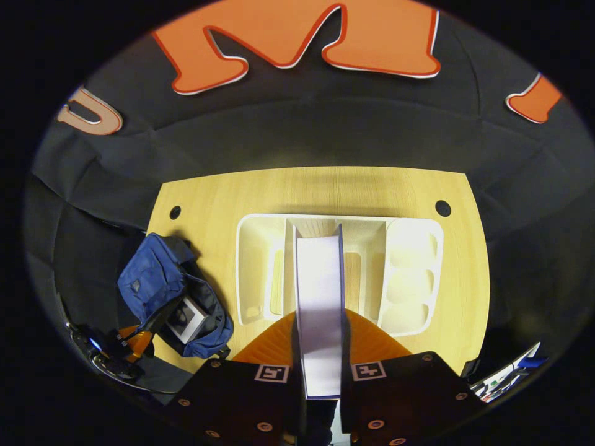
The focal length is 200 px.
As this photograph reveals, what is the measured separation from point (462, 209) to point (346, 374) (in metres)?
0.62

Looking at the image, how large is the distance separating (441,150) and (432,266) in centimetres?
32.3

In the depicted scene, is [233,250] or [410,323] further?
[233,250]

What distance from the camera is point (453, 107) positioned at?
0.19m

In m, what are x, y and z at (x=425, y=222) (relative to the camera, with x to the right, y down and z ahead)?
(0.206, -0.003, 0.275)

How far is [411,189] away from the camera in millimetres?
497

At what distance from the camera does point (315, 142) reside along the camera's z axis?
40.9 cm

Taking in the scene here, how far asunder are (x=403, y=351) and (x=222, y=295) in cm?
51.3

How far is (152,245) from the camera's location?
440mm

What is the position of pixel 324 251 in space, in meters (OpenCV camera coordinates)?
(0.017, 0.020, 0.123)

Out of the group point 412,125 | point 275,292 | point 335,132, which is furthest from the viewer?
point 275,292

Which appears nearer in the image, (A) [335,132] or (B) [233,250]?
(A) [335,132]

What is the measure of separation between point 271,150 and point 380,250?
1.182 ft

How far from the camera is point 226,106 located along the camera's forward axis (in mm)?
271

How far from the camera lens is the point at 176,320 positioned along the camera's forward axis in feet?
1.38

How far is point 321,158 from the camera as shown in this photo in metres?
0.50

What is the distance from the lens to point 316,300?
0.12 meters
